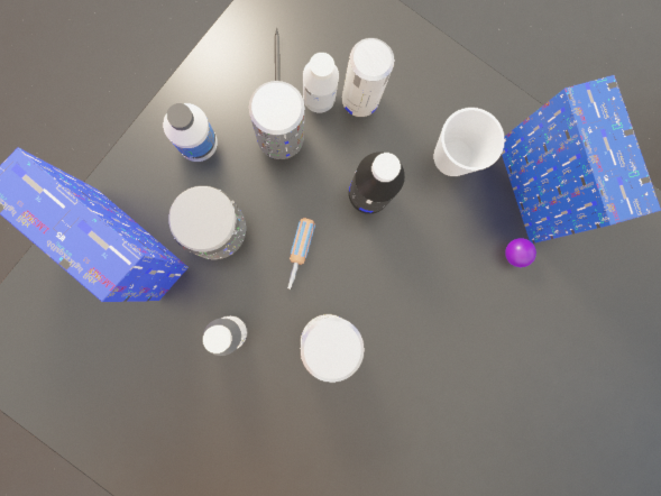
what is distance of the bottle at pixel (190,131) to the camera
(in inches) The bottle at pixel (190,131) sits about 25.5in away.
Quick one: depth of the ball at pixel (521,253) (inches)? It's roughly 28.0in from the lens.
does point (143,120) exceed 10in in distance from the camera Yes
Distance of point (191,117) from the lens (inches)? The camera is 24.8in from point (191,117).
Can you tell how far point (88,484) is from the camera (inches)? It's roughly 61.2in from the lens.
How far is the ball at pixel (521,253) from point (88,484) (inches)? About 57.1in, straight-line.
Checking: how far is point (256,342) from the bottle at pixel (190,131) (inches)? Best guess: 11.3in.
